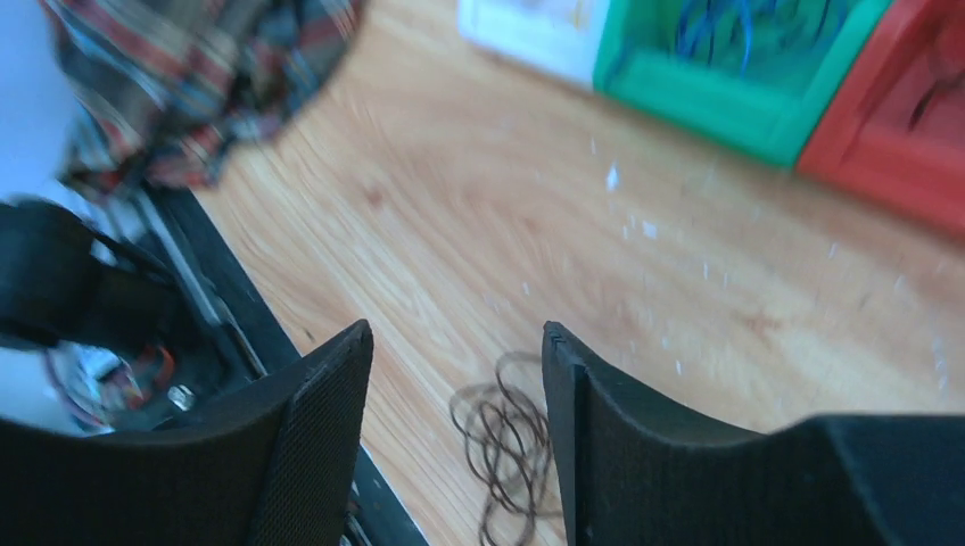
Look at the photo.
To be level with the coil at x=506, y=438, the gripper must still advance 2.2 centimeters.
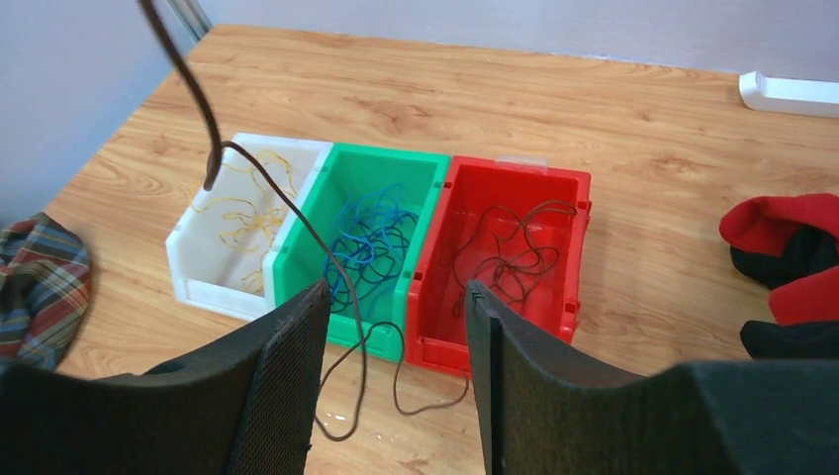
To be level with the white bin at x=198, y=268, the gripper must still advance 16.5 centimeters.
